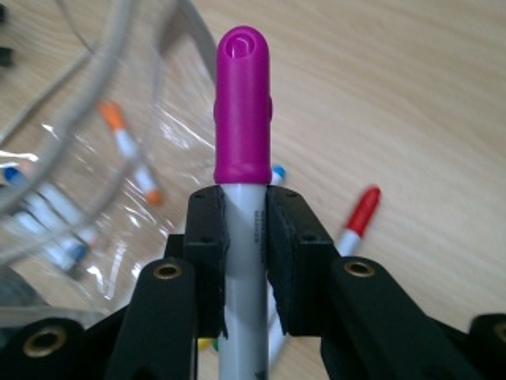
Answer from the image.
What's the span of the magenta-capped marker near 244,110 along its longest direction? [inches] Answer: 1.9 in
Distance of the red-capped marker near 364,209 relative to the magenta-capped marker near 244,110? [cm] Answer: 21.7 cm
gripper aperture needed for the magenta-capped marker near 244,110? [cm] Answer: 1.8 cm
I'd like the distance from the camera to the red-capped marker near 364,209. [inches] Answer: 11.3 in
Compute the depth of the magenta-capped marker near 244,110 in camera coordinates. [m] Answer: 0.107 m
